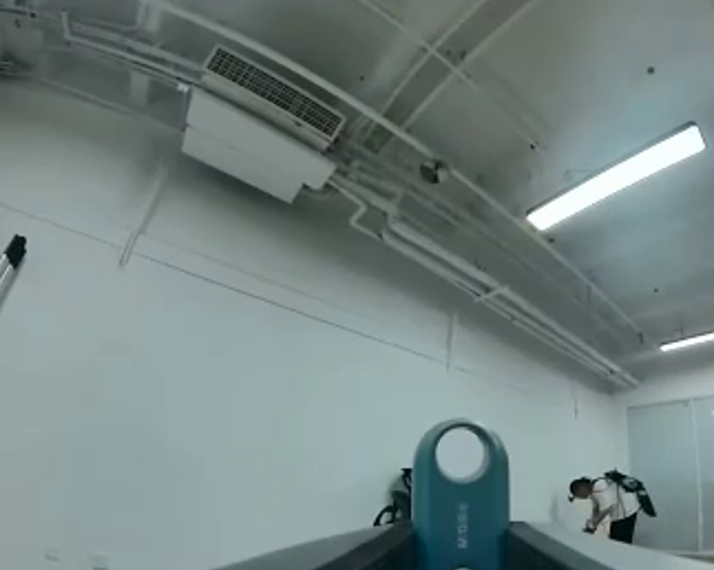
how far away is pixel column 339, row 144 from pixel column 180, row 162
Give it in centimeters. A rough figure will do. 107 centimeters
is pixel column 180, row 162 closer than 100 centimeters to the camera No
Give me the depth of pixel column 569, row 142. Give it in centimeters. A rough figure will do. 191 centimeters
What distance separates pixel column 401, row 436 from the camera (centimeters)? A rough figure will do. 216 centimeters
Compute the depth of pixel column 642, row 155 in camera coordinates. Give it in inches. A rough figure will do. 55 inches
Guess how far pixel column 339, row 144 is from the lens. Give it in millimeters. 2305 millimeters
